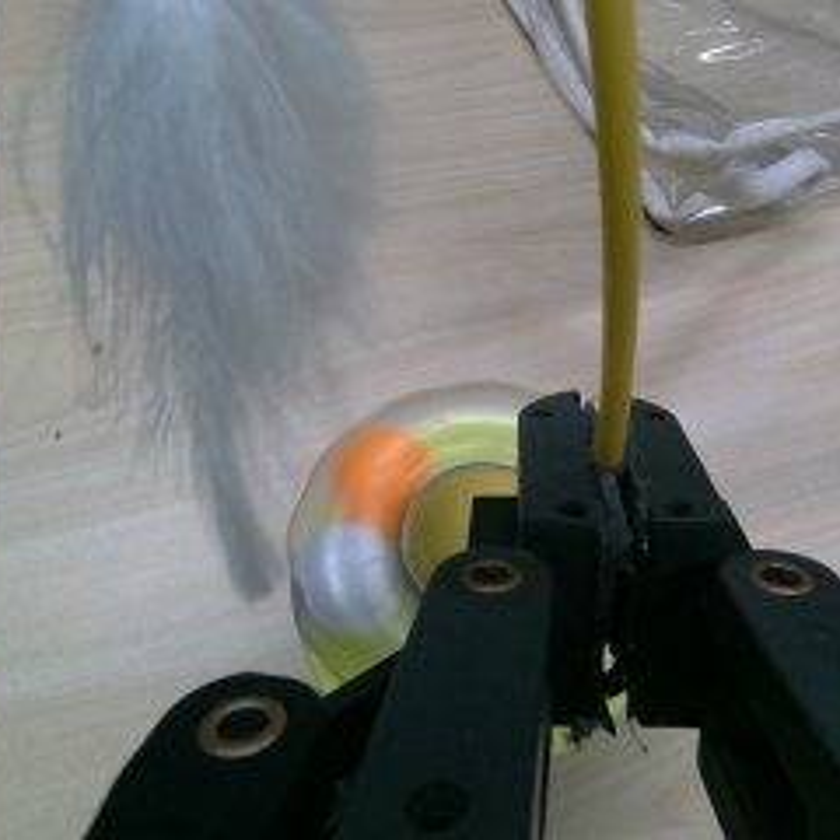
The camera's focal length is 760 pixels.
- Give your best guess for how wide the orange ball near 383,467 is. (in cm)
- It's about 1.9 centimeters across.
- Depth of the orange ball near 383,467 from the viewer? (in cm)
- It's 17.0 centimeters away.
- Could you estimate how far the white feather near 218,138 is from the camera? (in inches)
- Maybe 11.7 inches.
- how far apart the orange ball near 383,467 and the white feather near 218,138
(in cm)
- Around 19.6 centimeters, point to point.
